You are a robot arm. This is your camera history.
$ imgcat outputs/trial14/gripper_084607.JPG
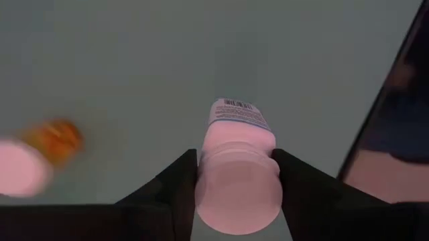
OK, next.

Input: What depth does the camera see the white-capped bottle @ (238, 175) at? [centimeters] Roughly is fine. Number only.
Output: 9
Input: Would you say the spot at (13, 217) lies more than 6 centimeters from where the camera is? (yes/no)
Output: no
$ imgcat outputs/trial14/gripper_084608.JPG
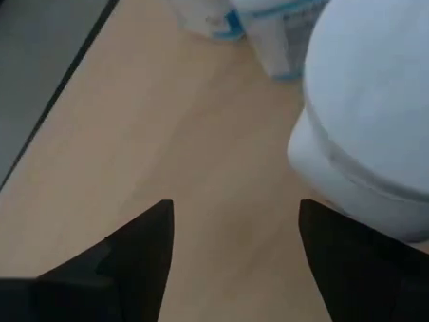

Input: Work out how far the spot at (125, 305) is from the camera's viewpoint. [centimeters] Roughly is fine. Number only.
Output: 6
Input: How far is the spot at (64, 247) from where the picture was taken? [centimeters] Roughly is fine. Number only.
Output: 15
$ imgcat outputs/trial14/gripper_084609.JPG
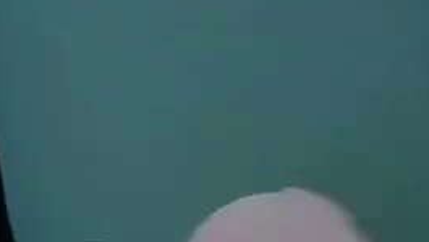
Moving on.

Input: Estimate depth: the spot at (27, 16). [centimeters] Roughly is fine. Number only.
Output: 19
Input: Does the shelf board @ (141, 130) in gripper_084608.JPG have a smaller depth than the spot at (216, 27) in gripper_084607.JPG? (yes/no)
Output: yes
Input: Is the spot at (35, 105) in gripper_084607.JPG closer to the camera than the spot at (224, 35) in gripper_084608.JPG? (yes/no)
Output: no
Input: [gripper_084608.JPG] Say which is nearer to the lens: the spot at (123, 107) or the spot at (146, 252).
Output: spot at (146, 252)
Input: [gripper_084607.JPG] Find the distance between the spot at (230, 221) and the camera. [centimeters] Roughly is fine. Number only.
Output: 9
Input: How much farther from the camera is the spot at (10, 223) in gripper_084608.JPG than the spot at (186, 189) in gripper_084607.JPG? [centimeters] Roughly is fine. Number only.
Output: 9
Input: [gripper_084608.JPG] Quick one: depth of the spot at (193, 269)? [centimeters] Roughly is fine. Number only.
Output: 13
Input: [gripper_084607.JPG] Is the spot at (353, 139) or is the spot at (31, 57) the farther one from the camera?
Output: spot at (353, 139)
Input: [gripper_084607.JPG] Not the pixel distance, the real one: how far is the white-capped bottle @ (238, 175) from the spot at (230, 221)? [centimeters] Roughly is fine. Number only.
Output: 2
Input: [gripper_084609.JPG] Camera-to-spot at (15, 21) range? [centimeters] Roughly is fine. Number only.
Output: 19
